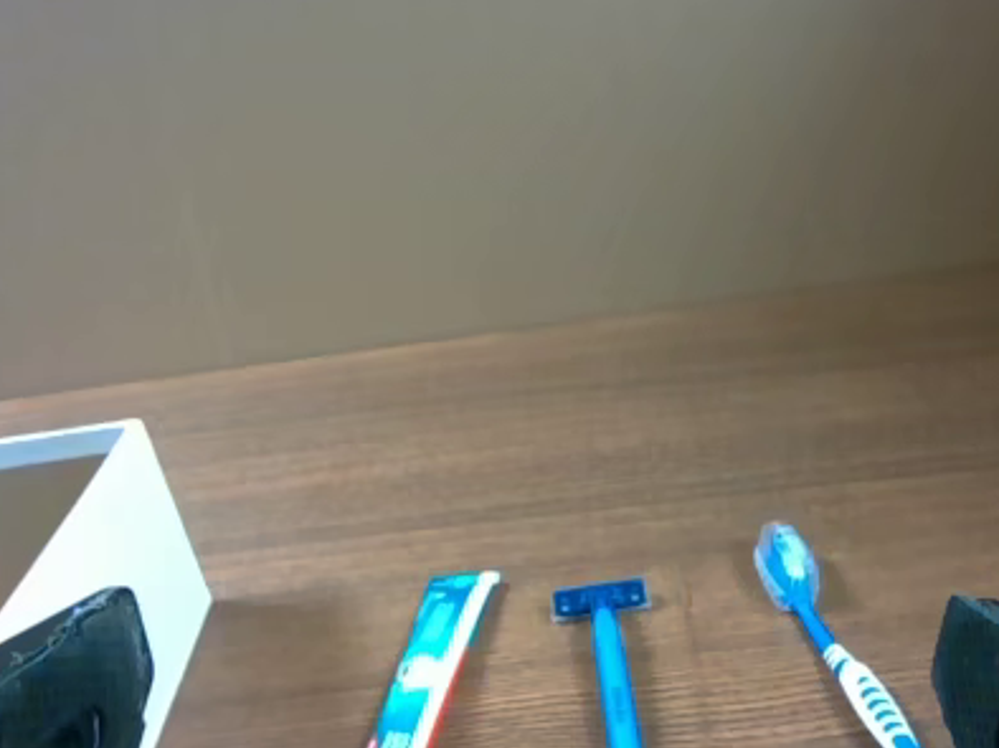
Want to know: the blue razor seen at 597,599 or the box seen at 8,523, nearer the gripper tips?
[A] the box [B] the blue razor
[B]
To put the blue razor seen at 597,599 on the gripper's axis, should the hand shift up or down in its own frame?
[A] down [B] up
[A]
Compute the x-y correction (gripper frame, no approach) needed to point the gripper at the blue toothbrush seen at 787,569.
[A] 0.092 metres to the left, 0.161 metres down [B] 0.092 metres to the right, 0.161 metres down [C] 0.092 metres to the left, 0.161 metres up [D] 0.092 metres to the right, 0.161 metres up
[B]
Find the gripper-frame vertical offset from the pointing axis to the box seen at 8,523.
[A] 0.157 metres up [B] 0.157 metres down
[B]
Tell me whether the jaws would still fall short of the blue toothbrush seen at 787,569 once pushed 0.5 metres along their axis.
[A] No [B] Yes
[A]
